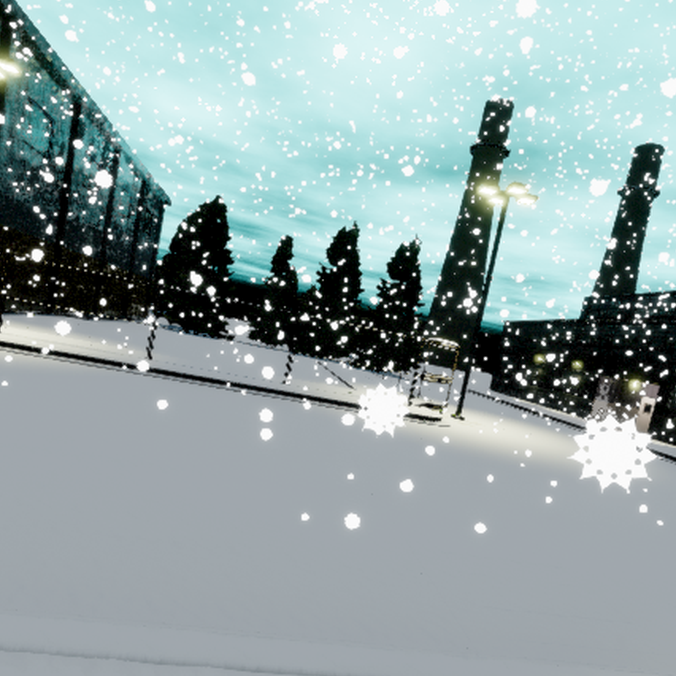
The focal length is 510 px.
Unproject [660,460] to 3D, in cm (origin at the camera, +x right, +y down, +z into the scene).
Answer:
(1451, 565, 2208)

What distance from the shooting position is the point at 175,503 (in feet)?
21.8

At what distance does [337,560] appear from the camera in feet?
19.0

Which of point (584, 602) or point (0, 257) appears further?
point (0, 257)

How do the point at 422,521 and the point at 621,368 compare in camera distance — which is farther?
the point at 621,368

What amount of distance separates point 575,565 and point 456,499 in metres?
2.71

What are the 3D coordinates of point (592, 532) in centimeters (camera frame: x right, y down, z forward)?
(473, 365, 898)

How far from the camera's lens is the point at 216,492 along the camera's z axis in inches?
290

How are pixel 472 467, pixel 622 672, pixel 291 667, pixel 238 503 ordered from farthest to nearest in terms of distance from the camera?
pixel 472 467
pixel 238 503
pixel 622 672
pixel 291 667

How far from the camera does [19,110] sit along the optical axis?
31.5m

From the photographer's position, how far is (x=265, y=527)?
252 inches

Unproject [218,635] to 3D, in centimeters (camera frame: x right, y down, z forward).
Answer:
(-88, 220, 351)

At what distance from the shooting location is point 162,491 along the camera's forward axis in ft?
23.1

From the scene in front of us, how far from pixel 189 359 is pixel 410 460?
16.1 metres

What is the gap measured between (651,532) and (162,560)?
9.56m

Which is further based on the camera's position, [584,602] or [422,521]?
[422,521]

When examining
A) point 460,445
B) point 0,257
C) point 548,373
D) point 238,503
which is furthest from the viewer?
point 548,373

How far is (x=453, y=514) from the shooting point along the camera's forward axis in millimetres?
8443

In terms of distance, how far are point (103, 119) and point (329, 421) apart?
37.3 metres

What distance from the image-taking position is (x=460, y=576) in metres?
5.98

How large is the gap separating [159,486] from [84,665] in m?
4.27

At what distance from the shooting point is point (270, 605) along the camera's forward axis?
179 inches

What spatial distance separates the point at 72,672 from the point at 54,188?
134 feet
